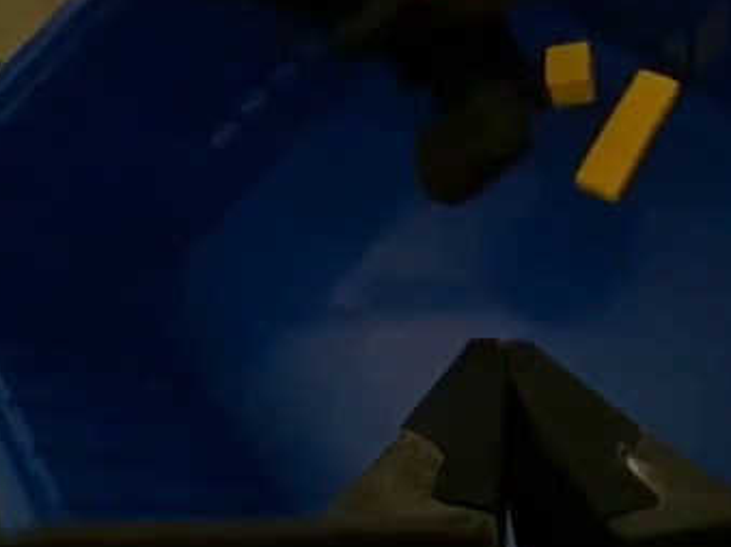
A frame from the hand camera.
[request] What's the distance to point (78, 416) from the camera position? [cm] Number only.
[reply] 37.9
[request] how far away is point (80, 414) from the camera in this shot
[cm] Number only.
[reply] 38.3
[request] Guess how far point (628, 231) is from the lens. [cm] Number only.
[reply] 43.0
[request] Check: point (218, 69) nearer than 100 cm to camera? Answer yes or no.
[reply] Yes.
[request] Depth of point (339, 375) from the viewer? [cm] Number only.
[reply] 48.4
